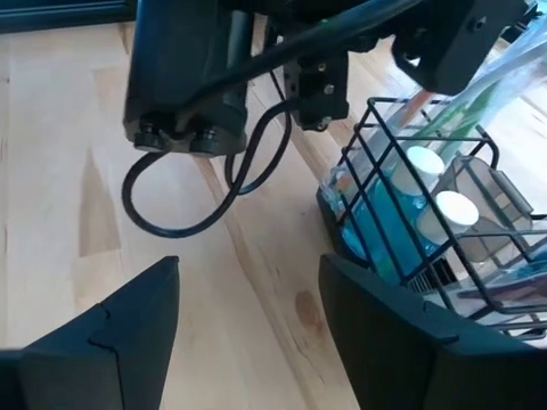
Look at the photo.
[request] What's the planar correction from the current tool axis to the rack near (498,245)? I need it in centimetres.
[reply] Right by 15.4 cm; down by 4.3 cm.
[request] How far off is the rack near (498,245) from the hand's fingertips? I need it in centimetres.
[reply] About 18.7 cm.
